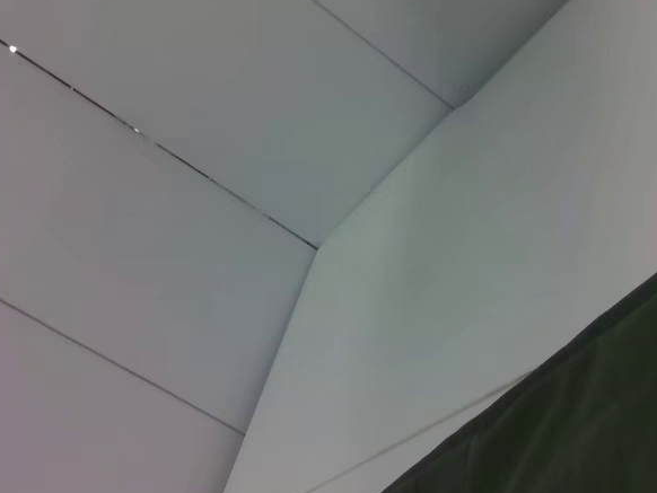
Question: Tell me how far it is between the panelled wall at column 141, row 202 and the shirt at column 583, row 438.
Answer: Roughly 35.4 inches in a straight line.

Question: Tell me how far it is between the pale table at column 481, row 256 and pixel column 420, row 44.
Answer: Roughly 17.3 inches in a straight line.

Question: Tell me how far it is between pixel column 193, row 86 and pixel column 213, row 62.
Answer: Roughly 2.4 inches in a straight line.

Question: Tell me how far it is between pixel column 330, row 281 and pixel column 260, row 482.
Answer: Roughly 13.9 inches in a straight line.

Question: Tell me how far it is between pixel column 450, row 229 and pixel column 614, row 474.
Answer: Roughly 17.3 inches in a straight line.

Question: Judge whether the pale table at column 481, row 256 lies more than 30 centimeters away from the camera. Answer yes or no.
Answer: yes

